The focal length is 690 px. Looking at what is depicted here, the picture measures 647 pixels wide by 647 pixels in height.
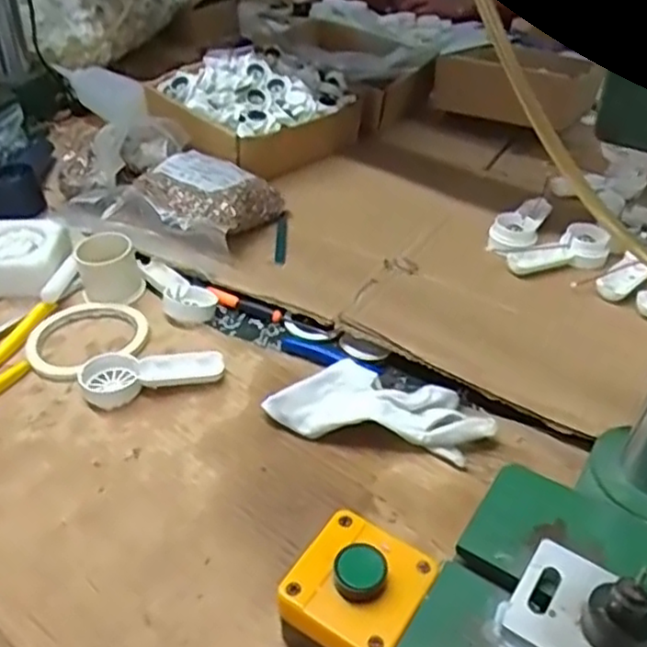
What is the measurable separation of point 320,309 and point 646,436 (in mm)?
297

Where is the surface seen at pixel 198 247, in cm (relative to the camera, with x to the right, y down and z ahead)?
(-12.0, -7.2, 65.8)

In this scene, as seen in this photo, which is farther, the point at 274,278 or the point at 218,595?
the point at 274,278

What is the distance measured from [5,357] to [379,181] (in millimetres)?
456

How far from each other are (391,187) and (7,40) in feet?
1.739

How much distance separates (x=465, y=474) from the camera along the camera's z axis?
49.7 centimetres

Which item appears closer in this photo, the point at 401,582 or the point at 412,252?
the point at 401,582

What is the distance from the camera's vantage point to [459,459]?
1.654ft

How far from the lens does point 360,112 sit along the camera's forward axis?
0.868m

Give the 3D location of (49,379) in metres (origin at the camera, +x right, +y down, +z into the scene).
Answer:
(-0.224, 0.045, 0.562)

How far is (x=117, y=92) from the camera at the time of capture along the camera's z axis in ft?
3.141

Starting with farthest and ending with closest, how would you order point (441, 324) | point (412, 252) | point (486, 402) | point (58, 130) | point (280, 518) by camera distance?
point (58, 130) > point (412, 252) > point (441, 324) > point (486, 402) > point (280, 518)

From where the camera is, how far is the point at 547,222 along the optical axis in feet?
2.431

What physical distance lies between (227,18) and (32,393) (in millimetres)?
884

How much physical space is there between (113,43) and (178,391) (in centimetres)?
70.8

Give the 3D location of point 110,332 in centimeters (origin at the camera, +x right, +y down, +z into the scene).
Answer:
(-18.9, 0.8, 61.0)

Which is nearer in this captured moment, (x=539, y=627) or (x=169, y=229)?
(x=539, y=627)

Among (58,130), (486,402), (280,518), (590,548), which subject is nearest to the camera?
(590,548)

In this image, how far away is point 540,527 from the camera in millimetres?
399

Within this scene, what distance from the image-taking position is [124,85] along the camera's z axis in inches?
37.86

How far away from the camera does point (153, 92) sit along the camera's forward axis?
2.611ft

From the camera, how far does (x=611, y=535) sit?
0.401m

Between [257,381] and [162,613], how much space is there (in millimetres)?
197
